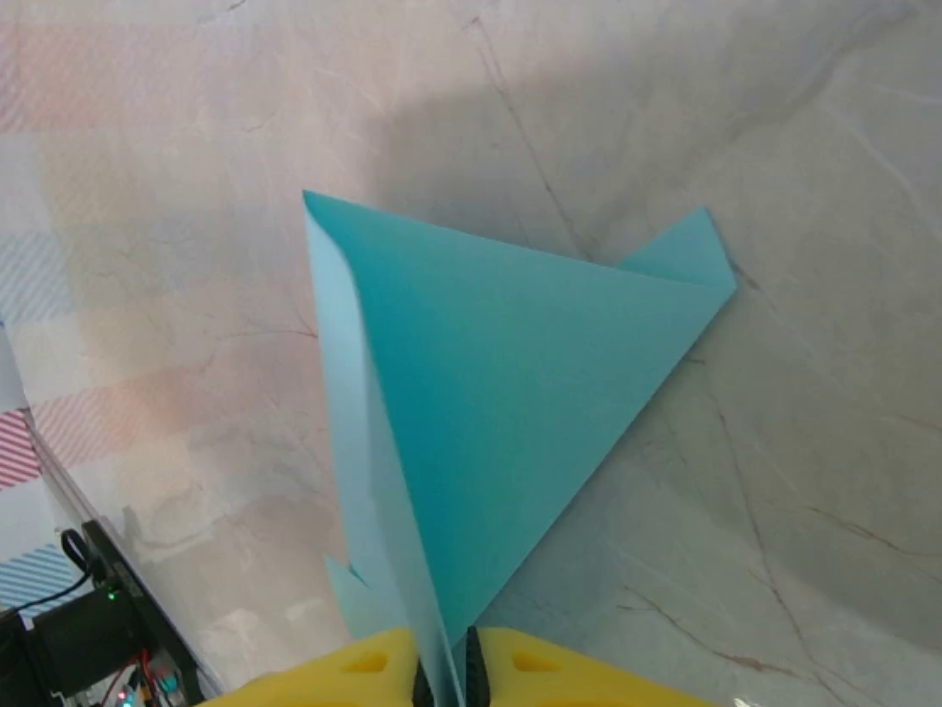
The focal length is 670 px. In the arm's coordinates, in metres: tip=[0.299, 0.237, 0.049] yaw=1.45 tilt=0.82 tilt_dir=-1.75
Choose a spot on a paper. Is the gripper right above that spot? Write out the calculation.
Paper: pixel (498, 426)
Where the gripper would land: (617, 540)
Offset right in the picture ≈ -0.014 m
Offset up in the picture ≈ 0.023 m
Picture right, in the arm's axes = (cos(yaw), sin(yaw)) = (cos(1.45), sin(1.45)) = (0.121, 0.993)
Picture up, in the arm's axes = (-sin(yaw), cos(yaw)) = (-0.993, 0.121)
Move = offset right * picture right + offset up * picture up = -0.014 * (0.121, 0.993) + 0.023 * (-0.993, 0.121) = (-0.025, -0.011) m
Target = tip + move = (0.299, 0.237) + (-0.025, -0.011) = (0.274, 0.226) m
Distance to move = sqrt((-0.025)^2 + (-0.011)^2) = 0.027 m
Lined up (within 0.02 m)? 0.027 >= 0.02, so no
